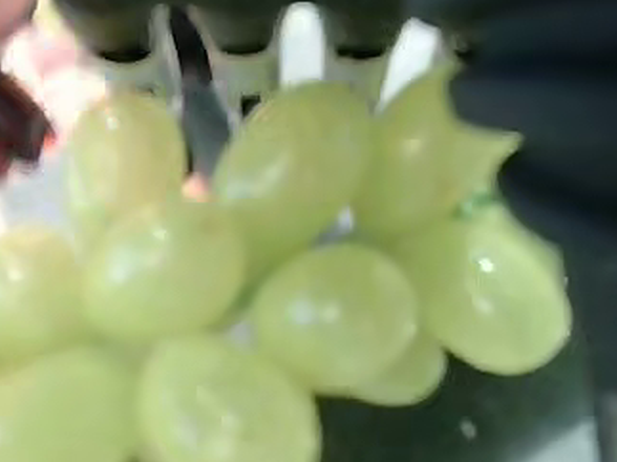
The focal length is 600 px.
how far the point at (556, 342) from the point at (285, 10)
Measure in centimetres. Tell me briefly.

My estimate is 7.6 centimeters.

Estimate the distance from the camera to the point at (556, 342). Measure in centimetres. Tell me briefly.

Roughly 11.2 centimeters from the viewpoint.

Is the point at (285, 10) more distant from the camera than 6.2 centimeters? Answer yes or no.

Yes.

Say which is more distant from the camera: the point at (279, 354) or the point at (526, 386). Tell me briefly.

The point at (526, 386) is farther.

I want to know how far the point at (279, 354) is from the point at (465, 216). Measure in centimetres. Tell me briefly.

Close to 4.7 centimeters.

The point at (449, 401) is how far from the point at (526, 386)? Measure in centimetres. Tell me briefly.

~1.7 centimeters

